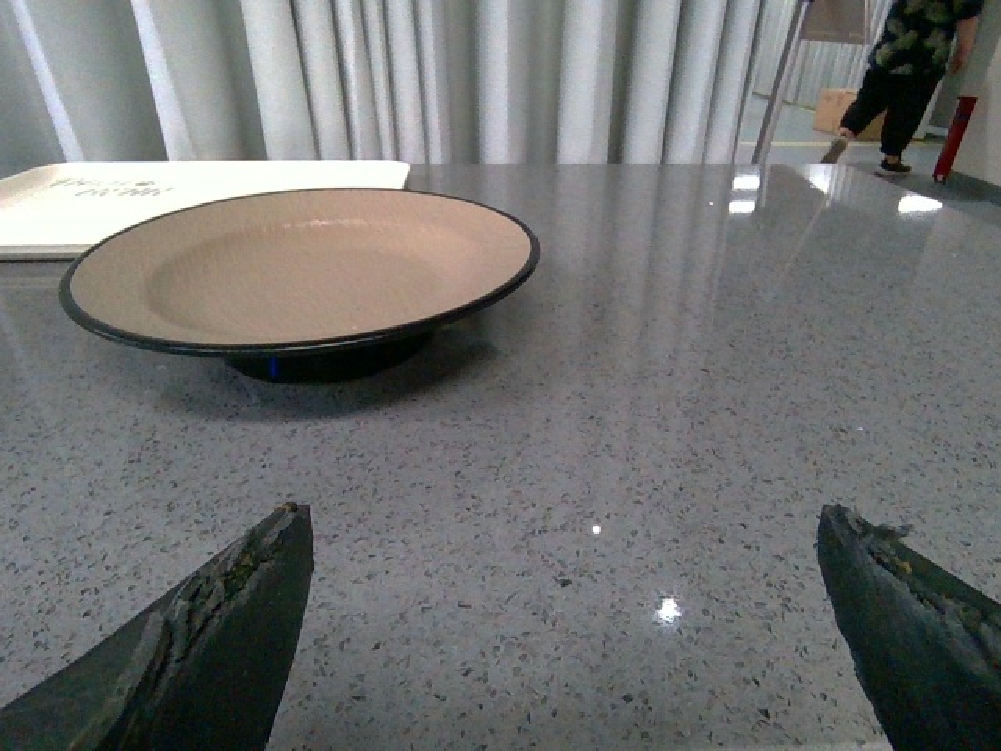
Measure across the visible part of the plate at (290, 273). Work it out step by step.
True size ~ 21.5 cm
Edges: (59, 290), (538, 254)
Size in pixels = sqrt((538 - 59)**2 + (290 - 254)**2) = 480 px
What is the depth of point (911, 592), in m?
0.078
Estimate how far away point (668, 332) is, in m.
0.345
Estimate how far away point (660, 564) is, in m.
0.196
